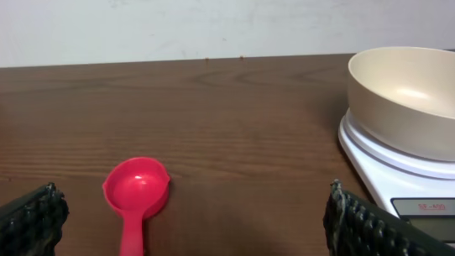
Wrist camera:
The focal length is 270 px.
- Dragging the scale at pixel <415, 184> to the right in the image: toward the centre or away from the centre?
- Away from the centre
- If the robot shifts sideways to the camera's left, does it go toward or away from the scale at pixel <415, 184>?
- Away from
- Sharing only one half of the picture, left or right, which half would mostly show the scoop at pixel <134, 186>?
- Left
